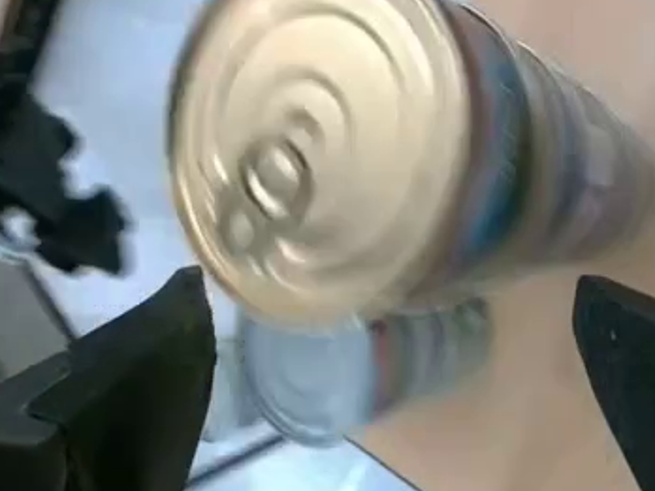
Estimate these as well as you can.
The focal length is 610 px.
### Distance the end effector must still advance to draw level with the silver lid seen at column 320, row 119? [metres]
0.035 metres

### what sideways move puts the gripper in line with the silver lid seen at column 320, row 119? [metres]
0.015 metres left

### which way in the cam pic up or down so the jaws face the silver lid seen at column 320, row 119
up

